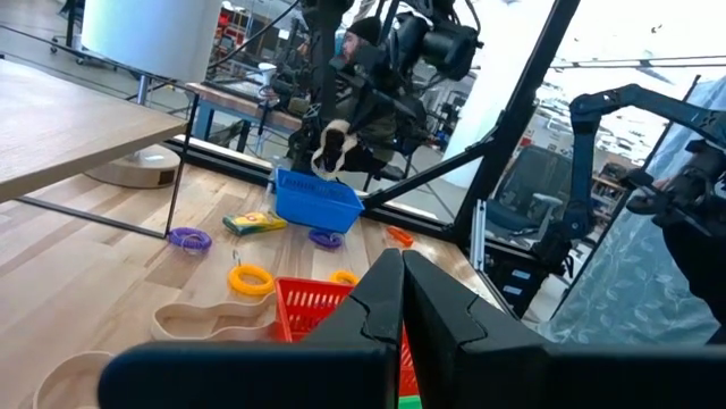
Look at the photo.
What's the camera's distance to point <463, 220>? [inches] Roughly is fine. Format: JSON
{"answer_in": 31}
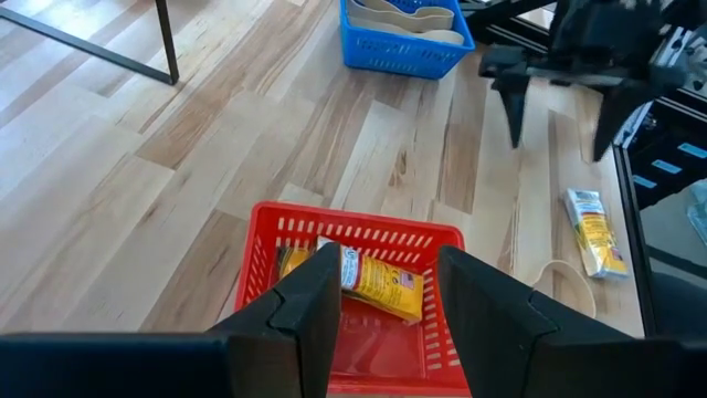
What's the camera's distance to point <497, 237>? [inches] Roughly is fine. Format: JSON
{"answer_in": 14}
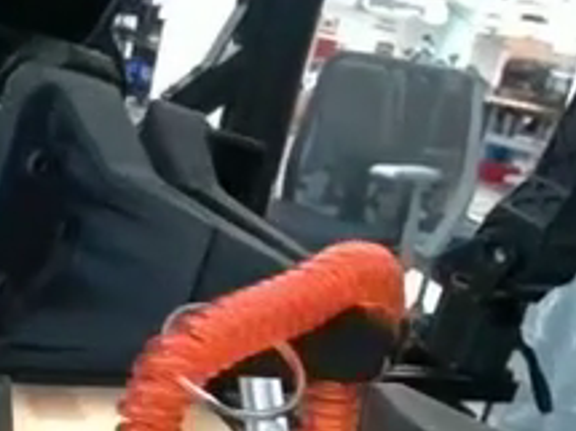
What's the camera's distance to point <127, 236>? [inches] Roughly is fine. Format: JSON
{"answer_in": 7}
